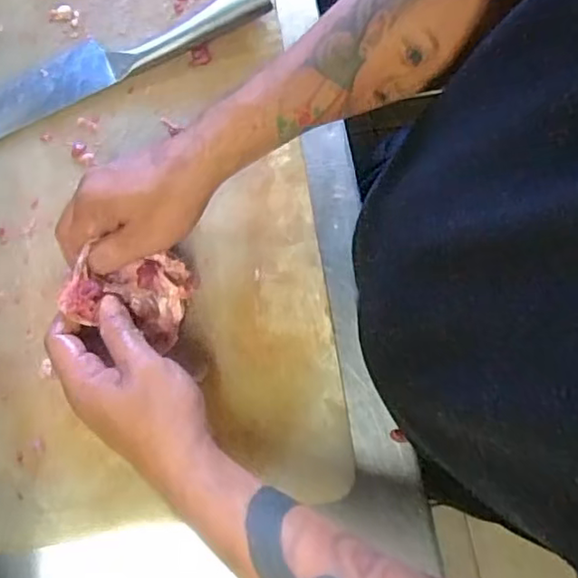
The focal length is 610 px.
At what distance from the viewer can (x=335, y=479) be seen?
451 millimetres

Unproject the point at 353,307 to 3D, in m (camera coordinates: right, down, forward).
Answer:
(0.048, 0.012, 0.476)

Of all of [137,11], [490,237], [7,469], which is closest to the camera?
[490,237]

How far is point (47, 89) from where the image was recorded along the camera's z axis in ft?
1.490

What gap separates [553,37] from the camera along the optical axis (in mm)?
248

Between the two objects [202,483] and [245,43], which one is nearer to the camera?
[202,483]

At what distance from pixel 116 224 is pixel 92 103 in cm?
14.4

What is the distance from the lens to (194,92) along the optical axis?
1.565ft

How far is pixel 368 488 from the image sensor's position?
472 mm

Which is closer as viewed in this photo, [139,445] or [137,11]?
[139,445]

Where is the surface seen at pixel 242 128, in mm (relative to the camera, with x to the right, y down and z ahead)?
(-29, -99, 363)

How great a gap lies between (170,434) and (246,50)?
309 mm

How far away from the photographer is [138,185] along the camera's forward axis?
369mm

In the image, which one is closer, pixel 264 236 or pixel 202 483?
pixel 202 483

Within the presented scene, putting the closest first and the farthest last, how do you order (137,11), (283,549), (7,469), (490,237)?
(490,237) < (283,549) < (7,469) < (137,11)

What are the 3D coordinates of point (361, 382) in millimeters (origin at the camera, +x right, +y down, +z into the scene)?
(53, 67, 475)

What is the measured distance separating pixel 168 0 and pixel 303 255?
244 mm

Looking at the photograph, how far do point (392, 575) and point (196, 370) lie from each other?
0.180 m

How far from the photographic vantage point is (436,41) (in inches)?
13.27

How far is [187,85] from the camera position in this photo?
0.475 m

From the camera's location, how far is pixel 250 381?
450mm

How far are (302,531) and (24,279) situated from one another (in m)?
0.259

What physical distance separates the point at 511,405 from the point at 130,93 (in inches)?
14.07
